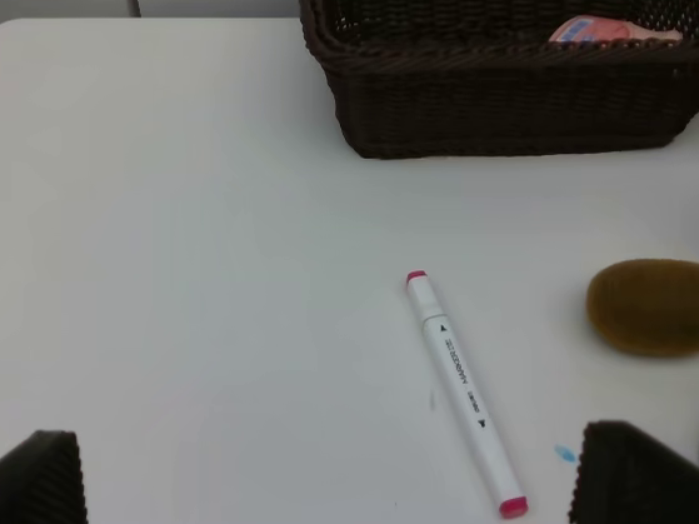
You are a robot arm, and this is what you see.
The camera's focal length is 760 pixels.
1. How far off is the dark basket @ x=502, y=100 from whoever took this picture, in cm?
Estimated at 50.4 cm.
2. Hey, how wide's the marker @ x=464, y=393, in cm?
Around 1.6 cm across.
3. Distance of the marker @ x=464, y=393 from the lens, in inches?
15.9 in, roughly.
